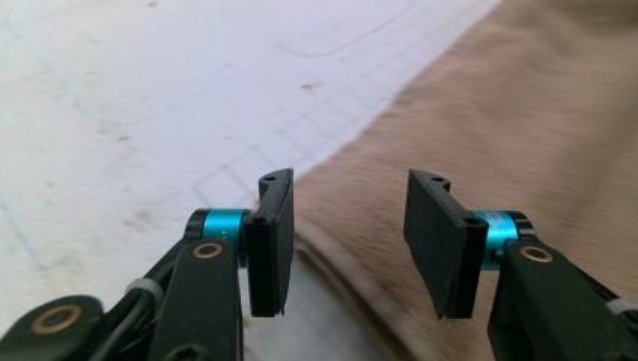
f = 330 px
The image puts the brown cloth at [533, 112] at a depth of 212 mm.
